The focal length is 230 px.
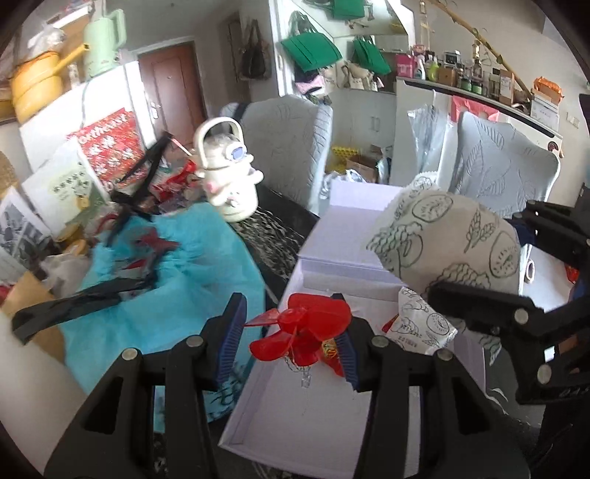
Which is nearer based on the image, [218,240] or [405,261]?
[405,261]

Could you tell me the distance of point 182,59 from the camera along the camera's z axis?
245.6cm

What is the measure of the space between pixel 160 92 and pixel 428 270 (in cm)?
391.0

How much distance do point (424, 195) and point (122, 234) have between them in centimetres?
18.9

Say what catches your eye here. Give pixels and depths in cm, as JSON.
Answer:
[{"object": "desk", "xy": [273, 228], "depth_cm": 41.7}, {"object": "red toy fan", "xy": [302, 331], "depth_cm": 9.8}, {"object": "open white box", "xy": [332, 397], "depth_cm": 18.5}, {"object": "cream kettle-shaped bottle", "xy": [229, 172], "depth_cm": 36.9}, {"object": "turquoise cloth bag", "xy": [177, 279], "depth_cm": 12.5}]

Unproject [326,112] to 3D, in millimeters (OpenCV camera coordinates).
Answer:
(73, -235, 380)

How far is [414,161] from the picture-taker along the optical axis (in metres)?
1.35

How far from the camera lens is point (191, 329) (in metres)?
0.12

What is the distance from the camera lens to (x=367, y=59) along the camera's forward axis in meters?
1.54

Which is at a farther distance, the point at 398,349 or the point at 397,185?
the point at 397,185

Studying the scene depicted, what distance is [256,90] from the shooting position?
1.88 metres

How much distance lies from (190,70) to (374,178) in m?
3.27

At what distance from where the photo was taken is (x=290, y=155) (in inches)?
18.99

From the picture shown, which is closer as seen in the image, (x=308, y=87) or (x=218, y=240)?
(x=218, y=240)

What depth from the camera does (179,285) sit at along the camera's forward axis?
12.2cm

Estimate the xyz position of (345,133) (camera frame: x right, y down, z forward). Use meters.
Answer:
(0.589, -1.052, 2.091)

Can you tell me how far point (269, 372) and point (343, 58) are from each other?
7.960 feet

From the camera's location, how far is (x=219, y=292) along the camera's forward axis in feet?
0.52
